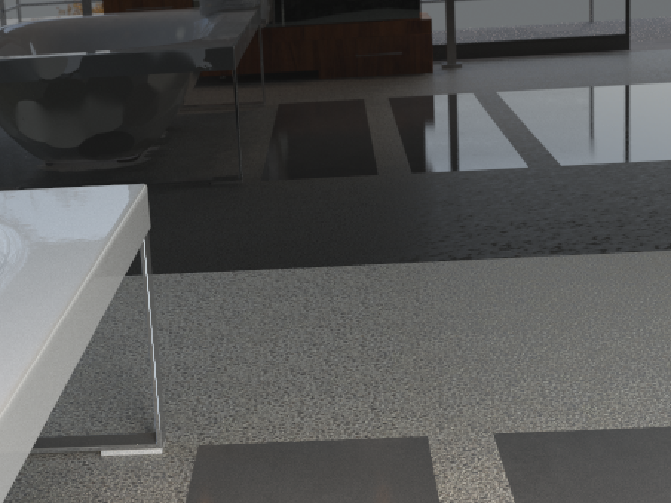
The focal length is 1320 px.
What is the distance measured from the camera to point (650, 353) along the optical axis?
288cm

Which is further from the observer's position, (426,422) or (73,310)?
(426,422)

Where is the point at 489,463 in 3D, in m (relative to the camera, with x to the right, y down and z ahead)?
(0.27, 0.38, 2.37)

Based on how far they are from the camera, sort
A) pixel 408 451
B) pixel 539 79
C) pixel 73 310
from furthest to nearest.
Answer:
pixel 539 79
pixel 408 451
pixel 73 310

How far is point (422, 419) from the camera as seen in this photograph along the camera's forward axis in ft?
8.46

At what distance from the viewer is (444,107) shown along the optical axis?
356 cm

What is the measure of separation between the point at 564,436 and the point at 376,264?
4.18 ft

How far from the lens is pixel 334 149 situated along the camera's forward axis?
11.8 ft

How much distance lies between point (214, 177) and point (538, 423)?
1.39m

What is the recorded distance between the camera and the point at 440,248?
366 centimetres

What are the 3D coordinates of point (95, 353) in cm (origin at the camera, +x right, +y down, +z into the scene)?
(-56, 24, 304)

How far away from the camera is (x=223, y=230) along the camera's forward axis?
3.64 m

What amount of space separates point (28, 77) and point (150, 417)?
1.28 metres

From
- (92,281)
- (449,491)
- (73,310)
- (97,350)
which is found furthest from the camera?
(97,350)

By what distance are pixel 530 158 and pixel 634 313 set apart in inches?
24.6

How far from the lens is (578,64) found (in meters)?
3.53

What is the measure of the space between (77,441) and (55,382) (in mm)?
947

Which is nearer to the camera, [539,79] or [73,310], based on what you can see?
[73,310]

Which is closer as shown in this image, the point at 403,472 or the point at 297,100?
the point at 403,472

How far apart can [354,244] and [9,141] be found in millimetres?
990

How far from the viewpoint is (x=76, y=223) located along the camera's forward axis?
2.12 meters

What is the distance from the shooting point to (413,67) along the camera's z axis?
3.53 meters

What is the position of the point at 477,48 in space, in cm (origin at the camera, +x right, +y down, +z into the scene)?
(38, -54, 351)
